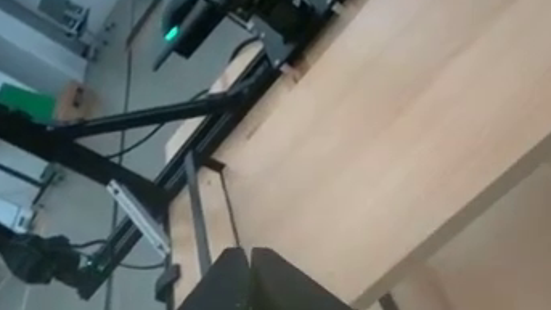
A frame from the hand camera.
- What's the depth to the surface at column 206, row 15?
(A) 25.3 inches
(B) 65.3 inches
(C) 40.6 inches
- (C)
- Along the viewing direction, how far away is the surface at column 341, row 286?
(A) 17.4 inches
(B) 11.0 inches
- (B)
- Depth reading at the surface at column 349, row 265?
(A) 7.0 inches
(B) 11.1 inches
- (B)
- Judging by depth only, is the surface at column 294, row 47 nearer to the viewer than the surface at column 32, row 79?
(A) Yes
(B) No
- (A)
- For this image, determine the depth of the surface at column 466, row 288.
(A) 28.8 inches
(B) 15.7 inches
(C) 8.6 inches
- (B)
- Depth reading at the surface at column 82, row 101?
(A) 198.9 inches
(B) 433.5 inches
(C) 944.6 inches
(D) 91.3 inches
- (A)
